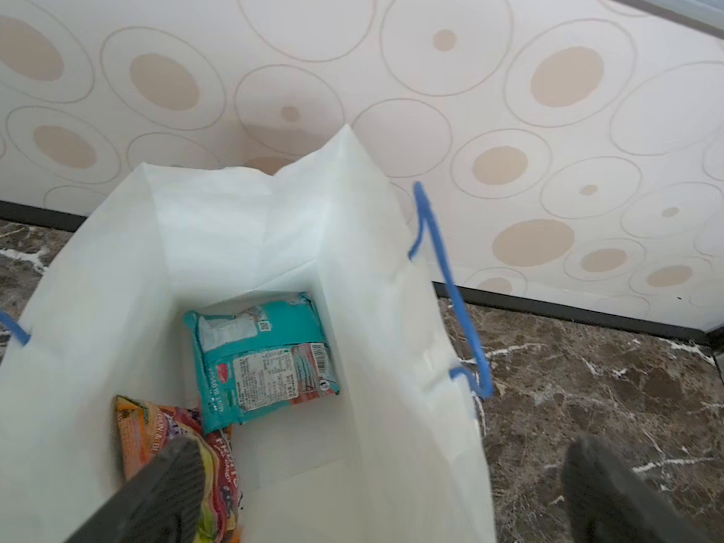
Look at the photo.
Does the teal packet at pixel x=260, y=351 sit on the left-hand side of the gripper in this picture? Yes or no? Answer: Yes
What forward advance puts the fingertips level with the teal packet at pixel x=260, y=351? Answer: 25.7 cm
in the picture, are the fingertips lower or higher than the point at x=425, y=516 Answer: Higher
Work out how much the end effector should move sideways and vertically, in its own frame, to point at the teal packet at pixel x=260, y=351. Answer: Left by 12.2 cm / down by 20.6 cm
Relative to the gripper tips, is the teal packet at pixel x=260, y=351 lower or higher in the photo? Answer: Higher
